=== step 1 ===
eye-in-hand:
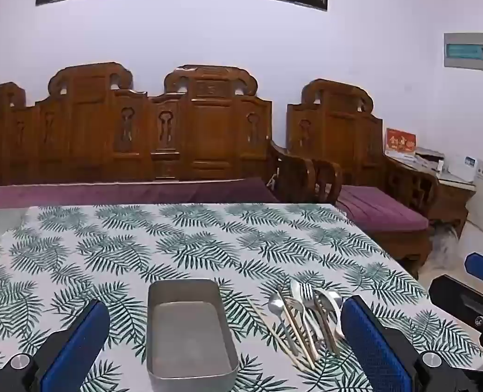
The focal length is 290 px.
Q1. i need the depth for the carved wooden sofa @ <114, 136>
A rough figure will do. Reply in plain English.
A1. 5 ft.

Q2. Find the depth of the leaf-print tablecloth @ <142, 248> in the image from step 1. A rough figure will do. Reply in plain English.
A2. About 2 ft from the camera.

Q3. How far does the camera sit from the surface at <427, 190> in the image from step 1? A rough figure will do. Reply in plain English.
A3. Approximately 4 ft.

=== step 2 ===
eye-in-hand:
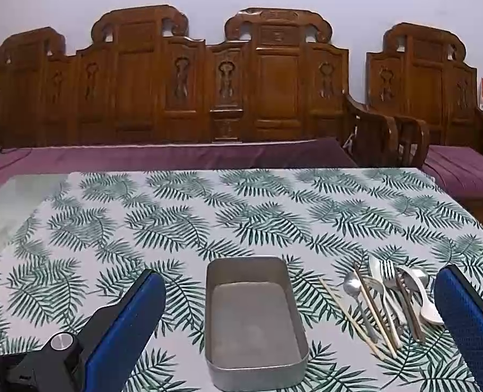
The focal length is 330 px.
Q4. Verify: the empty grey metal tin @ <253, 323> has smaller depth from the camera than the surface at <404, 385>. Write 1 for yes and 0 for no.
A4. 0

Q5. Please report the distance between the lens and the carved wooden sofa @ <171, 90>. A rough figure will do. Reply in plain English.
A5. Roughly 5 ft.

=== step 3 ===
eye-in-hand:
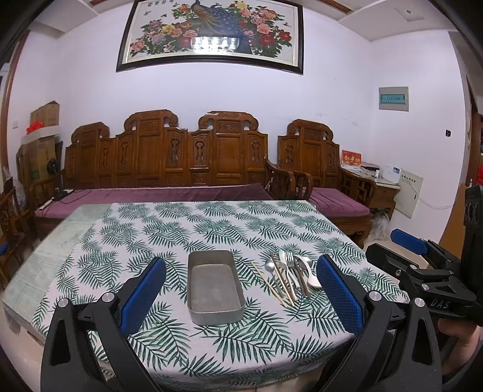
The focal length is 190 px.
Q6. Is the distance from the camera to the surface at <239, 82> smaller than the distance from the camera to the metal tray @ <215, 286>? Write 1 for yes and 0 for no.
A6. 0

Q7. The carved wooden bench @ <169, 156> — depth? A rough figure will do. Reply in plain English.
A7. Estimated at 5 ft.

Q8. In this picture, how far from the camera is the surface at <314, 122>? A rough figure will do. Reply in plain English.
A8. Estimated at 5 ft.

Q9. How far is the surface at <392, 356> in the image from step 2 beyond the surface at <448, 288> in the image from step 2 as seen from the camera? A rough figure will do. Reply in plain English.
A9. It's 1 ft farther away.

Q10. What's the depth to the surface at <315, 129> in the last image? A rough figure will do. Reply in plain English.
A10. 5 ft.

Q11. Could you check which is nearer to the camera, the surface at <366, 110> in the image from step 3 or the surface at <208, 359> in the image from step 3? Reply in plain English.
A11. It's the surface at <208, 359> in the image from step 3.

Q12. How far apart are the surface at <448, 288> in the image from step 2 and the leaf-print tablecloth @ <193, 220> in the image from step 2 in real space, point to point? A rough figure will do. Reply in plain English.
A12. It's about 2 ft.

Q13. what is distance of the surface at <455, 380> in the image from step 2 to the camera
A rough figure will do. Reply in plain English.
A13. The camera is 1 ft from the surface at <455, 380> in the image from step 2.

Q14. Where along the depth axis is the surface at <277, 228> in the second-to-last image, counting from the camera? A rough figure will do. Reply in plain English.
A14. That's 2 ft.

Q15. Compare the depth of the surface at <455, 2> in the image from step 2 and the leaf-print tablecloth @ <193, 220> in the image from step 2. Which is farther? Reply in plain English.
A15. That's the surface at <455, 2> in the image from step 2.

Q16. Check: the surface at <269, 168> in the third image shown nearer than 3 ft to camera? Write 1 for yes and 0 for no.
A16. 0

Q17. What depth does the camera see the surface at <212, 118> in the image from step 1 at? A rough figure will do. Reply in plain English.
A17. Looks like 5 ft.

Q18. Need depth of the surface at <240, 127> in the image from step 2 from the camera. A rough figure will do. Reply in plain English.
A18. Maybe 5 ft.

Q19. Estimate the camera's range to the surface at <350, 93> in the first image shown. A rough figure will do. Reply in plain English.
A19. Estimated at 6 ft.

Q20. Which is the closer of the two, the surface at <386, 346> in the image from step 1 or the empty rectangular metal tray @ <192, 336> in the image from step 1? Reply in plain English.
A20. The nearer one is the surface at <386, 346> in the image from step 1.

